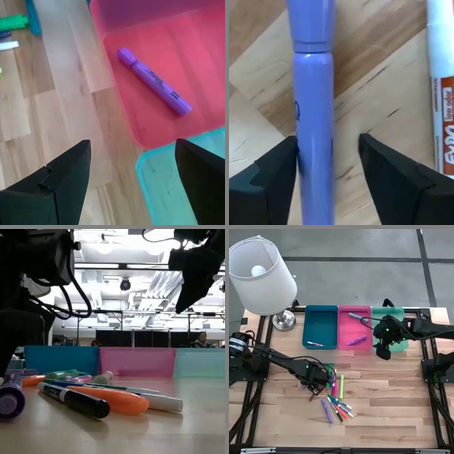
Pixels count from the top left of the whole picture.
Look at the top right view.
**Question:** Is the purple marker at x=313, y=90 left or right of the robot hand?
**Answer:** Left

